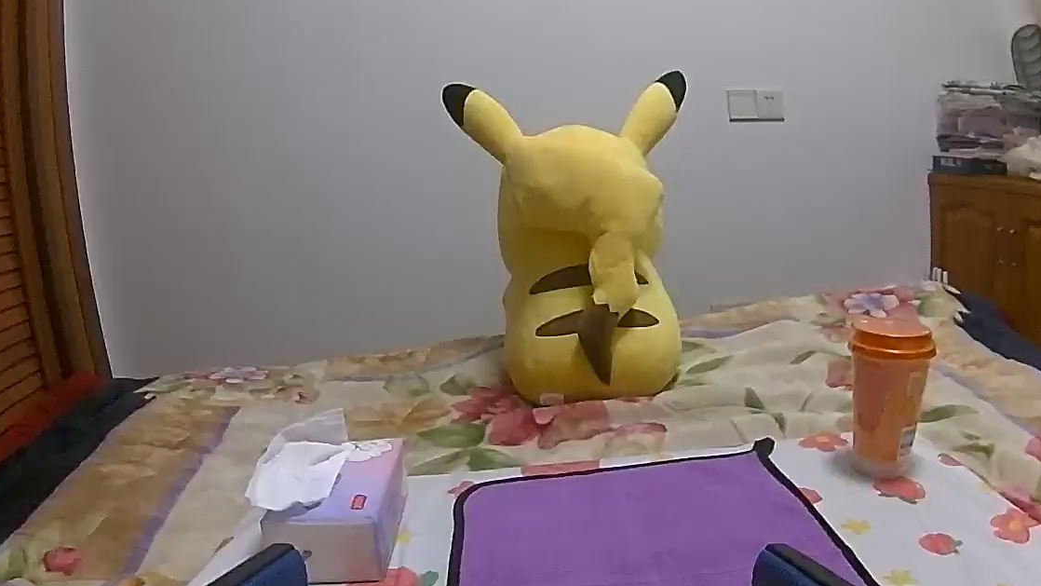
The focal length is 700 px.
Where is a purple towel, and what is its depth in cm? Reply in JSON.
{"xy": [644, 553], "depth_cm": 50.5}
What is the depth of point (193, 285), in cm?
180.1
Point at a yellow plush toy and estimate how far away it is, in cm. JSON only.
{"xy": [592, 322], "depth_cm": 82.8}
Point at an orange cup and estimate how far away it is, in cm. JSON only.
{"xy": [892, 352], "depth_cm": 53.8}
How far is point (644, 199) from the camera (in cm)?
82.1
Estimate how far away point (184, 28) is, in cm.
156.7
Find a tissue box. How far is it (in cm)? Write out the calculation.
Pixel: (344, 537)
Edges: (330, 491), (383, 575)
Apparent size = √((383 − 330)² + (575 − 491)²) = 99 px
True size ≈ 7.4 cm
Depth = focal length × true size ÷ apparent size = 700 × 7.4 ÷ 99 = 52.3 cm
